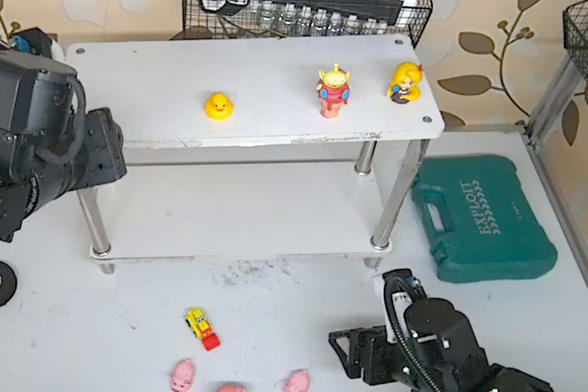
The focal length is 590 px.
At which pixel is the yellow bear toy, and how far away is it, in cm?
(402, 87), 76.0 cm
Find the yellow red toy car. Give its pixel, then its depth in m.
(199, 320), 0.930 m
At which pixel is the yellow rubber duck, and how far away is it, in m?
(218, 107), 0.739 m
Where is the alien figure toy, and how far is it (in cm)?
(333, 92), 71.7 cm
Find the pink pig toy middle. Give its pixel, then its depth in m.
(296, 388), 0.862 m
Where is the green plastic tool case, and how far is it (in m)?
(476, 218), 1.011 m
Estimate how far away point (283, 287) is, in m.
0.994
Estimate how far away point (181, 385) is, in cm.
86.8
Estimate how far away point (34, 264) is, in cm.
100.9
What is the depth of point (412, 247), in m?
1.034
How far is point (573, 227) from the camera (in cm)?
112.2
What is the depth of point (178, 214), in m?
1.007
